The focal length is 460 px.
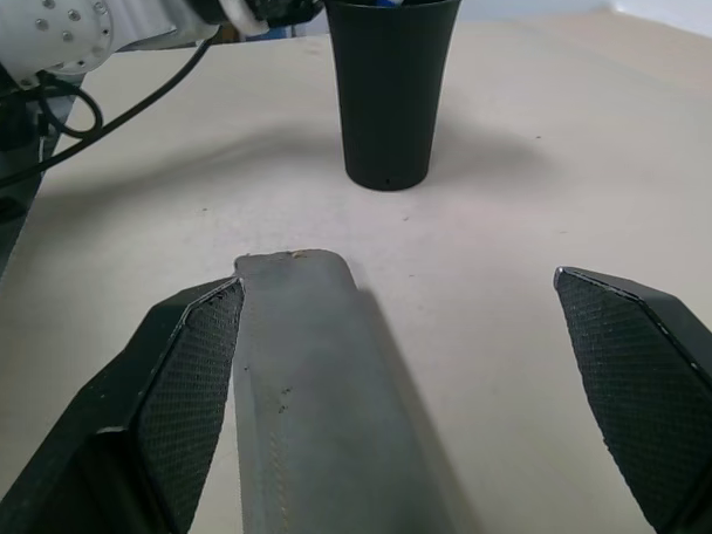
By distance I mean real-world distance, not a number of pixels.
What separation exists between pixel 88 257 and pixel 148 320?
22.2 cm

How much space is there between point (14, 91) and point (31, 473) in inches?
11.35

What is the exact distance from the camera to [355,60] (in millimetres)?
248

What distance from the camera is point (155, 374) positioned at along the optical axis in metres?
0.06

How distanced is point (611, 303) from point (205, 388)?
0.07 metres

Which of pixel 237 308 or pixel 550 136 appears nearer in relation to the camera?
pixel 237 308

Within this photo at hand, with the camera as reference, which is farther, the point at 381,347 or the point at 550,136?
the point at 550,136

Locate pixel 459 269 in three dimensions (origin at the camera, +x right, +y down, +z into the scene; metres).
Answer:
(0.054, 0.001, 0.241)

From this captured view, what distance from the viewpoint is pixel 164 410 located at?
0.06m

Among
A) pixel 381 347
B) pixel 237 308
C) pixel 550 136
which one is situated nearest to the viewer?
pixel 237 308

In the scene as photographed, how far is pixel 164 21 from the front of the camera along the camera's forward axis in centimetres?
26.3

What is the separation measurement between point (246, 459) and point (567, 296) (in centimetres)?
10.6

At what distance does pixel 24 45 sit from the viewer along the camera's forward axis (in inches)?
9.70

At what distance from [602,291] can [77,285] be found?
25.0 cm

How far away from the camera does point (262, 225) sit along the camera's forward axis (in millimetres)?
278

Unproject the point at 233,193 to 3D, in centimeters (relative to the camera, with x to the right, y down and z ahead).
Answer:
(-8.1, -4.9, 30.6)

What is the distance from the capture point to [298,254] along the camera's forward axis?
0.714 ft

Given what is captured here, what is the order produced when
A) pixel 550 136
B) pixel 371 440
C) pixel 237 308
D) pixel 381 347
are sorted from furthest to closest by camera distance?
pixel 550 136 → pixel 381 347 → pixel 371 440 → pixel 237 308

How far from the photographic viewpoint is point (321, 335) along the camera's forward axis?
0.18 m

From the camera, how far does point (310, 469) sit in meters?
0.14

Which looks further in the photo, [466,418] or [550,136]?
[550,136]

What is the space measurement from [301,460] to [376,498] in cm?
2.5

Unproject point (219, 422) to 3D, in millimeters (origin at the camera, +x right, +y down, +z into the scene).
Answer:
(-25, 29, 86)
